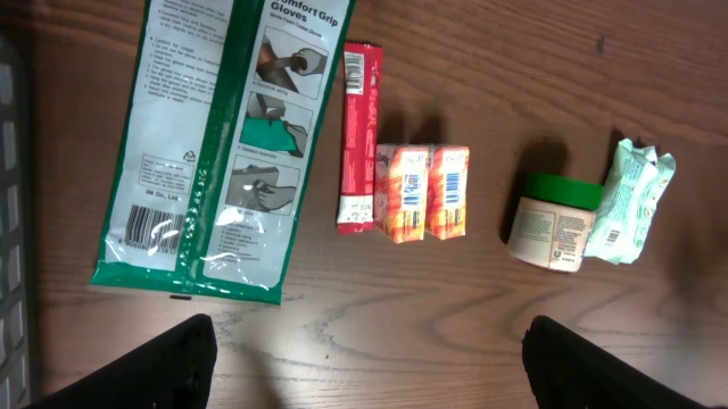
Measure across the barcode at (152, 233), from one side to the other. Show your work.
True size ≈ 3.0 cm
Edge pixels: (149, 249), (157, 210)
Size in the image = √((157 − 149)² + (249 − 210)²) = 40 px
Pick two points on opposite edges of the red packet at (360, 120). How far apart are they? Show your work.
True size ≈ 15.6 cm
Edge pixels: (356, 231), (363, 43)
Size in the image = √((363 − 356)² + (231 − 43)²) = 188 px
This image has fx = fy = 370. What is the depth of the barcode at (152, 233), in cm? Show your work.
Depth = focal length × true size ÷ size in the image = 370 × 3.0 ÷ 40 = 27.8 cm
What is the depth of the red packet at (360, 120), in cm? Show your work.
Depth = focal length × true size ÷ size in the image = 370 × 15.6 ÷ 188 = 30.7 cm
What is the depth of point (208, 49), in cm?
25.8
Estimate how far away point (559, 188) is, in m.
0.32
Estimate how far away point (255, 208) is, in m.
0.29
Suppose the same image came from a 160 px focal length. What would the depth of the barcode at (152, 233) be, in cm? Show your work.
Depth = focal length × true size ÷ size in the image = 160 × 3.0 ÷ 40 = 12.0 cm
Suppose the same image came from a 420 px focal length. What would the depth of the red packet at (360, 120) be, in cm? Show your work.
Depth = focal length × true size ÷ size in the image = 420 × 15.6 ÷ 188 = 34.9 cm
